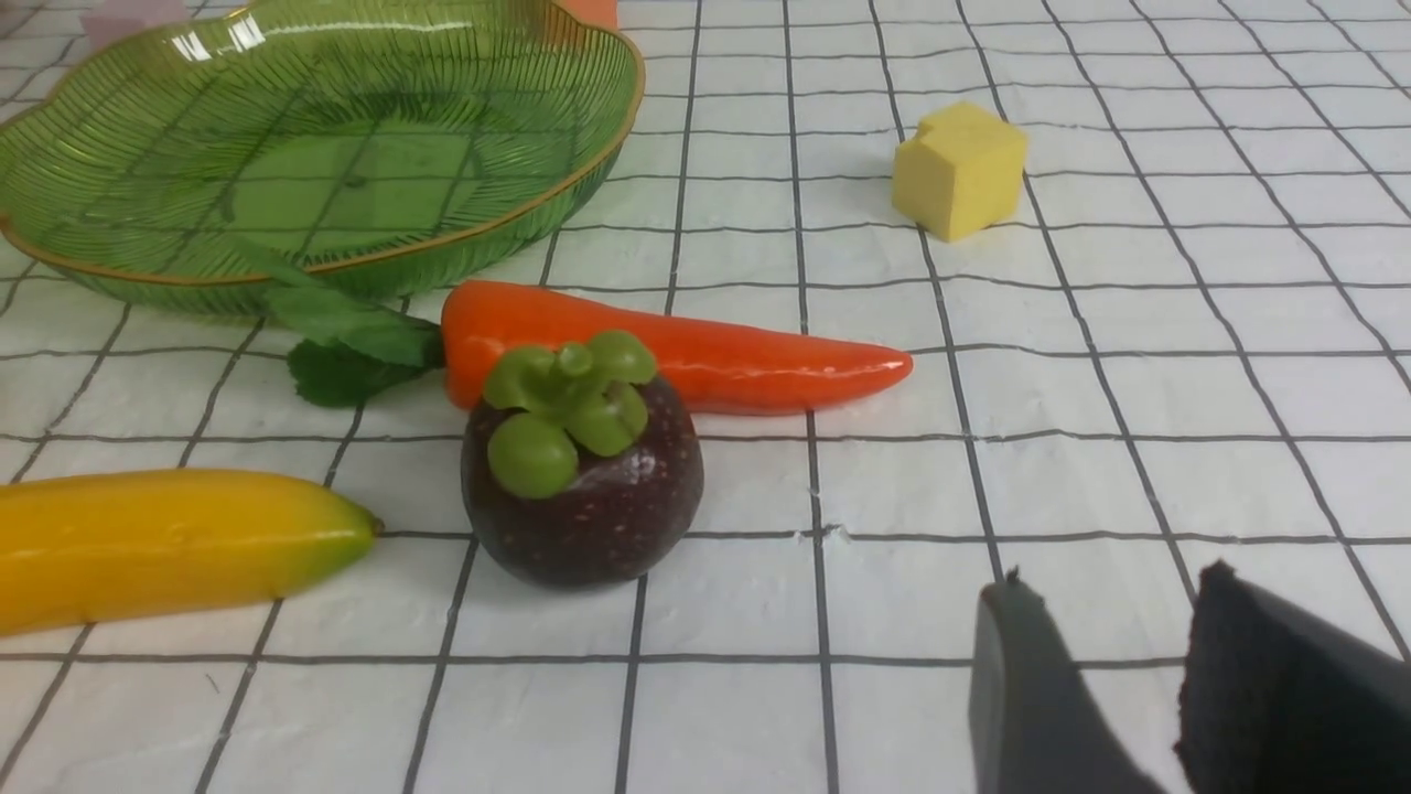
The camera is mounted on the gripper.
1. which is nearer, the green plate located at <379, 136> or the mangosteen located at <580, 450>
the mangosteen
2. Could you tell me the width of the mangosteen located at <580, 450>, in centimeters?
roughly 6 cm
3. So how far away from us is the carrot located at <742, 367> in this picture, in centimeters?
roughly 32 cm
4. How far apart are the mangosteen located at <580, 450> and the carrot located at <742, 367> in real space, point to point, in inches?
roughly 3 in
